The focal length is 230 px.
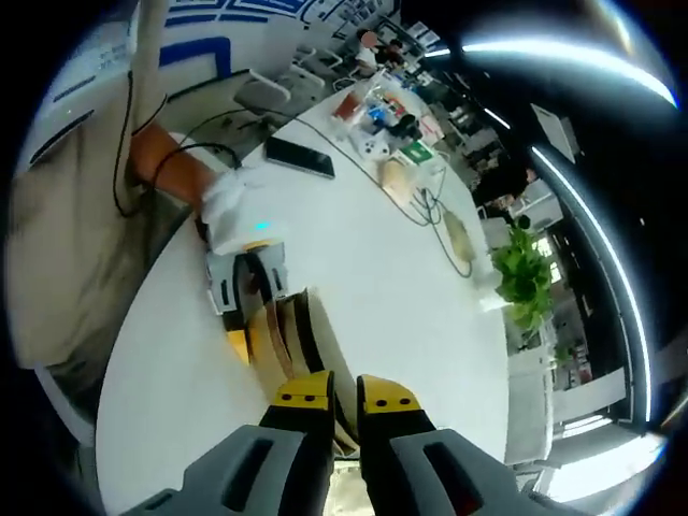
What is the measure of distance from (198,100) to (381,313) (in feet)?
6.797

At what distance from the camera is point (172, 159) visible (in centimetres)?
22.8

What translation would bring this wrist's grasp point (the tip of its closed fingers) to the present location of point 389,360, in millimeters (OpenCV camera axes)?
(53, 115, 253)

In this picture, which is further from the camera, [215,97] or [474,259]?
[215,97]

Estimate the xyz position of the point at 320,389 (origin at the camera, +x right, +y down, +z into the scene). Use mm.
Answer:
(-13, 51, 84)

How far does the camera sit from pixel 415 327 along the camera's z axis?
0.465 metres

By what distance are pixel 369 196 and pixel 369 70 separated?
3.211 meters

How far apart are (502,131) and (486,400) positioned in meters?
6.174

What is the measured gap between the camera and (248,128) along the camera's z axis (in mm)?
1340

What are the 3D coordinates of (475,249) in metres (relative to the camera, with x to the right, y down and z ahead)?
(0.587, -0.074, 0.989)

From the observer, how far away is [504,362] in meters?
0.788

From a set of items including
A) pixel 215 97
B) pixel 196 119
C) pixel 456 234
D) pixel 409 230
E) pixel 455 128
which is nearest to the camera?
pixel 409 230

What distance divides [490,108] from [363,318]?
627.9 centimetres

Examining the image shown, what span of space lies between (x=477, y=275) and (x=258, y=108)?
53.44 inches

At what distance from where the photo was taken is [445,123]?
16.198 feet

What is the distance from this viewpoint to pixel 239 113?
1.354m

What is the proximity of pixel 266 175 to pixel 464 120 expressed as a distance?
21.287 feet

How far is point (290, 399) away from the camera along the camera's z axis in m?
0.077

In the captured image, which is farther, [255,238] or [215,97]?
[215,97]

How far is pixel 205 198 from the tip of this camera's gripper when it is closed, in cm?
17.8

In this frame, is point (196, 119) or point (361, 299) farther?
point (196, 119)

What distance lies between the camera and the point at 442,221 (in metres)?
0.818

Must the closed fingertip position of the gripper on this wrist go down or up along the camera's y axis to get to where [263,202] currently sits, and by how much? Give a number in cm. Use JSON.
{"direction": "up", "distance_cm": 11.0}

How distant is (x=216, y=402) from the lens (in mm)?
189

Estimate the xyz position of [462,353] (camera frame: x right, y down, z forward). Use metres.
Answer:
(0.309, 0.249, 0.562)

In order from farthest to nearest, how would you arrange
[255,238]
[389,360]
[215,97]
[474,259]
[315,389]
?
[215,97] > [474,259] > [389,360] > [255,238] > [315,389]

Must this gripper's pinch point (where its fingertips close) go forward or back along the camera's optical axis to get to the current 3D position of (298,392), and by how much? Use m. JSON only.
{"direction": "back", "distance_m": 0.046}
